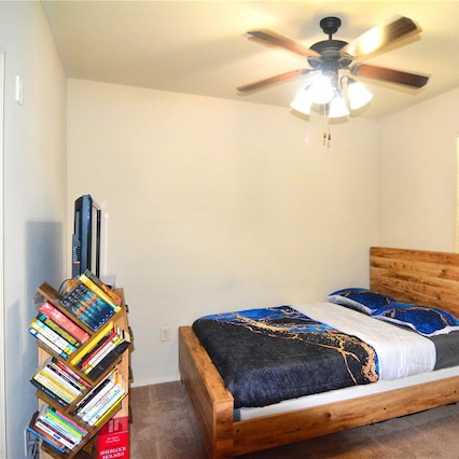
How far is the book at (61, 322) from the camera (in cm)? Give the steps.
Edges: (41, 303), (87, 341)
Real size: about 25.0 cm
Apparent size = sqrt((87 - 41)^2 + (341 - 303)^2) = 60 px
Focal length: about 360 px
Depth = focal length * real size / apparent size = 360 * 25.0 / 60 = 150.0 cm
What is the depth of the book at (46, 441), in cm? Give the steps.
Edges: (26, 428), (65, 451)
Real size: about 20.2 cm
Apparent size = sqrt((65 - 26)^2 + (451 - 428)^2) = 45 px
Depth = focal length * real size / apparent size = 360 * 20.2 / 45 = 161.6 cm
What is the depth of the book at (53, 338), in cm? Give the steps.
Edges: (32, 320), (74, 352)
Real size: about 22.3 cm
Apparent size = sqrt((74 - 32)^2 + (352 - 320)^2) = 53 px
Depth = focal length * real size / apparent size = 360 * 22.3 / 53 = 151.5 cm
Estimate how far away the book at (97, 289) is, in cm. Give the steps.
Edges: (81, 274), (120, 307)
Real size: about 23.4 cm
Apparent size = sqrt((120 - 81)^2 + (307 - 274)^2) = 51 px
Depth = focal length * real size / apparent size = 360 * 23.4 / 51 = 165.2 cm
